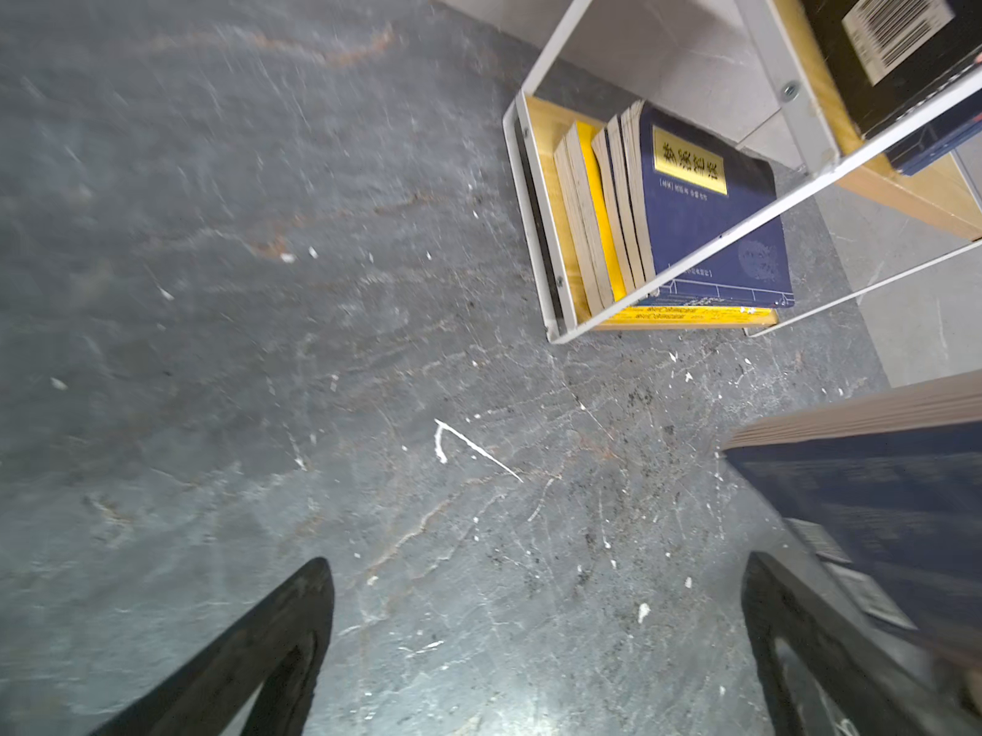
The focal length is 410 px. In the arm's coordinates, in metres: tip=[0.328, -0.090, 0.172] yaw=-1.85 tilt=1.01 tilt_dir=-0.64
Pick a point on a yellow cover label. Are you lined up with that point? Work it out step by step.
Yellow cover label: at (685, 162)
Going straight down, the gripper lands at: (390, 575)
Gap right in the image ≈ 0.159 m
Gap up in the image ≈ 0.261 m
Image right, in the arm's axes = (cos(yaw), sin(yaw)) = (cos(-1.85), sin(-1.85)) = (-0.276, -0.961)
Image up, in the arm's axes = (-sin(yaw), cos(yaw)) = (0.961, -0.276)
Move = gap right × image right + gap up × image up = 0.159 × (-0.276, -0.961) + 0.261 × (0.961, -0.276) = (0.207, -0.225) m
Goal = tip + move = (0.328, -0.090) + (0.207, -0.225) = (0.535, -0.315) m
Distance to move = √(0.207² + (-0.225)²) = 0.306 m
Lined up (within 0.02 m)? 0.306 ≥ 0.02, so no
